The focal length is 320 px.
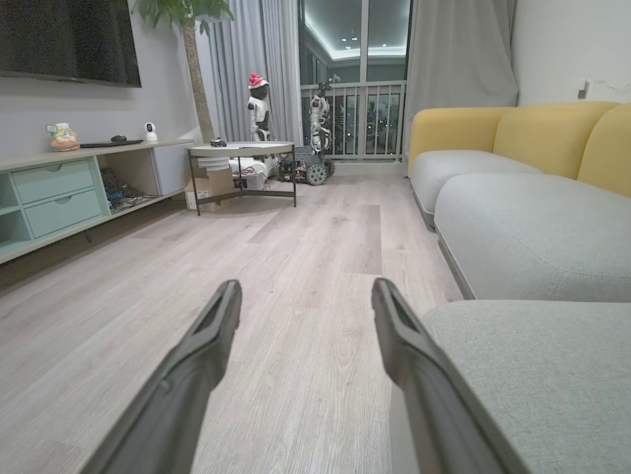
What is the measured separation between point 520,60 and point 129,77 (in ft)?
10.735

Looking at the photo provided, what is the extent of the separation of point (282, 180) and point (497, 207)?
8.950ft

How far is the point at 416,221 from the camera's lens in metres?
2.070

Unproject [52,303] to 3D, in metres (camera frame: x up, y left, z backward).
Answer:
(-0.260, 1.021, -1.229)

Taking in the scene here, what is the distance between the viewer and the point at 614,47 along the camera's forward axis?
1.772 m

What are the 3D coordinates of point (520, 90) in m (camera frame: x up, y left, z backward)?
(1.308, -1.838, -2.977)

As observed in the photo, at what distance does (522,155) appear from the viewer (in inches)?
82.89

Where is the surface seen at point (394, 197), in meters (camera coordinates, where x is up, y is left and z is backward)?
(0.322, -0.648, -2.714)

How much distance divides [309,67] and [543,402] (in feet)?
13.416

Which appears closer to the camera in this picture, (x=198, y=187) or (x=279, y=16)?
(x=198, y=187)

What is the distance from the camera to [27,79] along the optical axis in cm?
162.4

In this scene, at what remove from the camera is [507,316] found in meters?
0.470

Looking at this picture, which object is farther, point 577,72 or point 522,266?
point 577,72

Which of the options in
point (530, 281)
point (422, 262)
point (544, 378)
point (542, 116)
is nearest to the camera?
point (544, 378)

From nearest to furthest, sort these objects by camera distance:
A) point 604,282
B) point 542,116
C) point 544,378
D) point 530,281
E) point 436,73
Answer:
1. point 544,378
2. point 604,282
3. point 530,281
4. point 542,116
5. point 436,73

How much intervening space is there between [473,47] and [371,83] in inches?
41.23

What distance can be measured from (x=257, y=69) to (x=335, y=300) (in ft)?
10.341

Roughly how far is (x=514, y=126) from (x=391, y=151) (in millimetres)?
1749

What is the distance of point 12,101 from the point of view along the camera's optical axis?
5.106 feet

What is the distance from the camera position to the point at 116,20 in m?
2.071

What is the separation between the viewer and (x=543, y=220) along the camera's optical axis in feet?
2.862

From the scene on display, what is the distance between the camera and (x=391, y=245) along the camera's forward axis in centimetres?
172.2

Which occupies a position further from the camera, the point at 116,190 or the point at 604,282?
the point at 116,190
